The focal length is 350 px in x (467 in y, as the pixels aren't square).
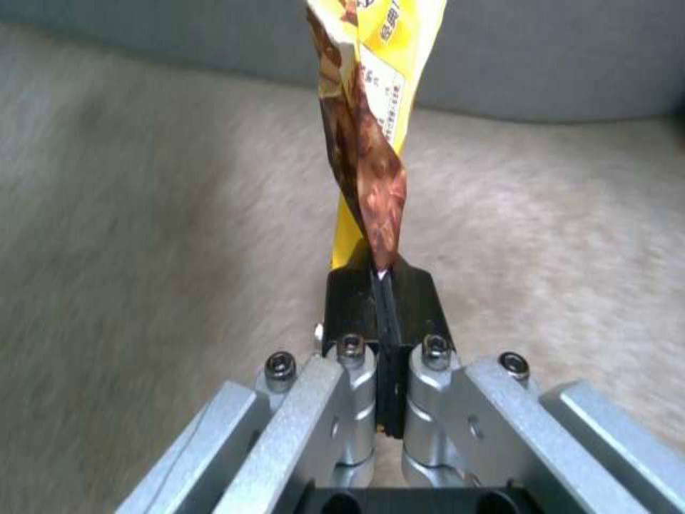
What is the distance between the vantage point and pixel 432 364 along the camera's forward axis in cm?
9.4

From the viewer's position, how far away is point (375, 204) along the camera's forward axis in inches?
4.89

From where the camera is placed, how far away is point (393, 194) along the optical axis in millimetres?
127

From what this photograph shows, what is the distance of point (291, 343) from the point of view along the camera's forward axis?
24.6 centimetres

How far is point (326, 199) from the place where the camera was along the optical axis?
1.044 feet

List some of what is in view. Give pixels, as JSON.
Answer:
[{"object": "wrapper", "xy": [371, 143]}]

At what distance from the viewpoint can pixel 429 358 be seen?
3.72 inches

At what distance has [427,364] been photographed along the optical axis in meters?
0.095
